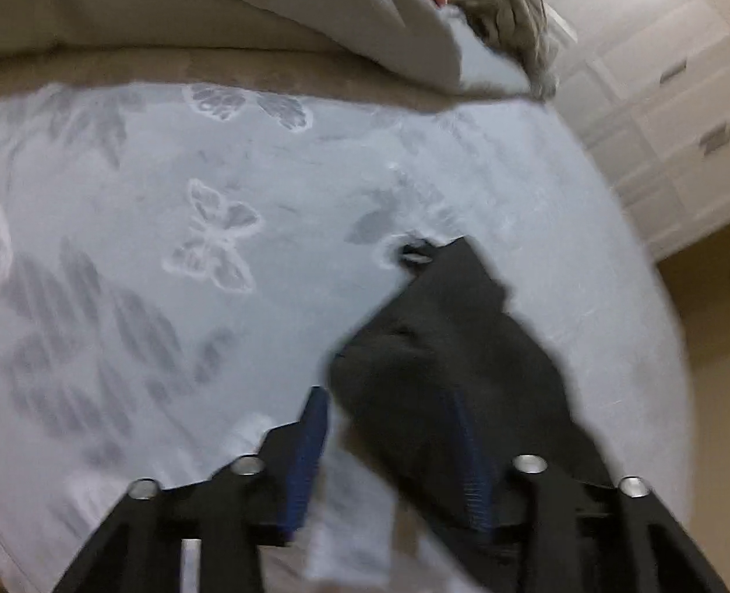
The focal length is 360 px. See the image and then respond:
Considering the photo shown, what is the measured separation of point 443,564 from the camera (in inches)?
6.73

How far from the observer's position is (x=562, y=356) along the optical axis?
35.7 centimetres

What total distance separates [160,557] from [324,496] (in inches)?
4.70

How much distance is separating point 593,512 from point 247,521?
74mm

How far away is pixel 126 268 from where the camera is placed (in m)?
0.148

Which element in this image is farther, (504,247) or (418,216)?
(504,247)

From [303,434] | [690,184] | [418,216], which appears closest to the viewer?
[303,434]

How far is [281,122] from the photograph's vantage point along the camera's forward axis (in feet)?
0.836

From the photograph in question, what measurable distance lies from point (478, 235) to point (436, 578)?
0.308 meters

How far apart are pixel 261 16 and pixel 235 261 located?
231mm

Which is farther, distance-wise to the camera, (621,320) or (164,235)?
(621,320)

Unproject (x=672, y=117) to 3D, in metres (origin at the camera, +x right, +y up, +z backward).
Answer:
(1.650, 1.012, -1.241)

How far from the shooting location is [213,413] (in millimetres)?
147

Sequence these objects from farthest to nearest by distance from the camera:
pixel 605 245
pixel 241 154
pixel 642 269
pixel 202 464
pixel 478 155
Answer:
pixel 642 269 > pixel 605 245 > pixel 478 155 > pixel 241 154 > pixel 202 464

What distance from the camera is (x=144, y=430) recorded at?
4.94 inches

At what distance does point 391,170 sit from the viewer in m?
0.310

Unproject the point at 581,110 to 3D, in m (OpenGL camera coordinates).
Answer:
(1.214, 1.086, -1.593)

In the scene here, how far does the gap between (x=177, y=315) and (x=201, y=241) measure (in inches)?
1.75

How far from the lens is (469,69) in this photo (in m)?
0.509

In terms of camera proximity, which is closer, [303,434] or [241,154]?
[303,434]

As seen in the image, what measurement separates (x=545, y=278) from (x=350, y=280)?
297 mm

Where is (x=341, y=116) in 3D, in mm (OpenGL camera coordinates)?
(-25, 167, -305)

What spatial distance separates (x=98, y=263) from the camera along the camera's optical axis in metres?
0.139
